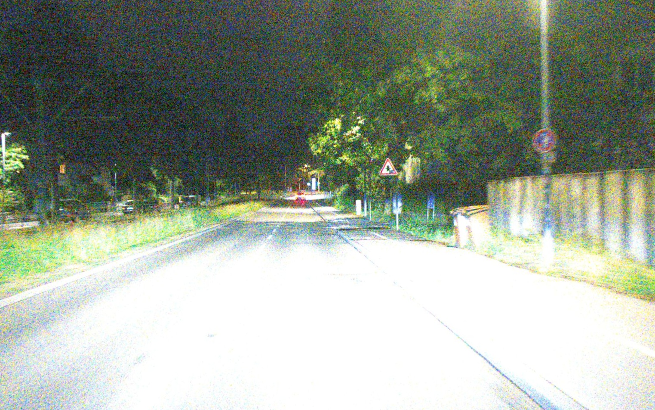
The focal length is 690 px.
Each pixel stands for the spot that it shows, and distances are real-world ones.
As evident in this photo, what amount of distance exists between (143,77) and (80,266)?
53.1 m

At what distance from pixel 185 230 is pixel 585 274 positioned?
69.9 ft

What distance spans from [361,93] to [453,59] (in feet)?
13.6

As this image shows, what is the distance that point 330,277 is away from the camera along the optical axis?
13846mm

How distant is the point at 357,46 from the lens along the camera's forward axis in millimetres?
25454

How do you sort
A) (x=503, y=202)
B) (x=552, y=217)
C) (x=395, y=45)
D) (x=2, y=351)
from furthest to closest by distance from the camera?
1. (x=395, y=45)
2. (x=503, y=202)
3. (x=552, y=217)
4. (x=2, y=351)

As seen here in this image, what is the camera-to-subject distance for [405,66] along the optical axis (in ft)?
92.2

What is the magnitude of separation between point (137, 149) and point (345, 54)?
3680 cm

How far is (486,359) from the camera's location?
6.79 m

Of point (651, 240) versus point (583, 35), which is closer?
point (651, 240)

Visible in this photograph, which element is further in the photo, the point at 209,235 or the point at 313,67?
the point at 313,67

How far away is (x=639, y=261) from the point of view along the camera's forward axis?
11.1 m

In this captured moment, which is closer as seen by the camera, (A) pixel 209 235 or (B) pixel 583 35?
(B) pixel 583 35

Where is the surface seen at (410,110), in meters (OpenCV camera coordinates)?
(3.02, -3.30, 25.42)

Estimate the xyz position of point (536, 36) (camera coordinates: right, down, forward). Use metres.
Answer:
(6.38, -4.90, 21.35)

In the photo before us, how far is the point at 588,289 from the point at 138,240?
14665 mm

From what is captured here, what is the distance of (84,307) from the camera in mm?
9844

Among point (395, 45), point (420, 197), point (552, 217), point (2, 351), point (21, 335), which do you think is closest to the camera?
point (2, 351)

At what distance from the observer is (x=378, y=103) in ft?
82.6

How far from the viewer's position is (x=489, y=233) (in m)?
17.7

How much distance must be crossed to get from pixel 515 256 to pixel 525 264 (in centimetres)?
55

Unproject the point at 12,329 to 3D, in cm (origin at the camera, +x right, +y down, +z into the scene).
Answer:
(-374, 141, 816)

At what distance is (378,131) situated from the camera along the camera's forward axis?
25.9m
